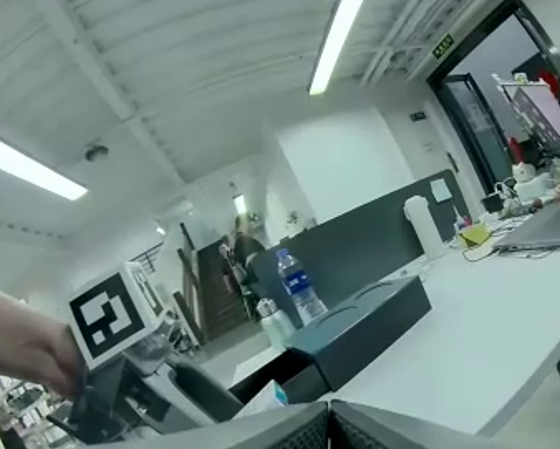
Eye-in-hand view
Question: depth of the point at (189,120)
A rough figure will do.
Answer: 2.8 m

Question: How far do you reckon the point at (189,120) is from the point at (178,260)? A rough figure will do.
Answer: 2.0 m

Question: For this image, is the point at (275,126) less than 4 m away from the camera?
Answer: yes

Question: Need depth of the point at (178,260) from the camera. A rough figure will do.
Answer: 3.8 m

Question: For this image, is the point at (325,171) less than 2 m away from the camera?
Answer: no

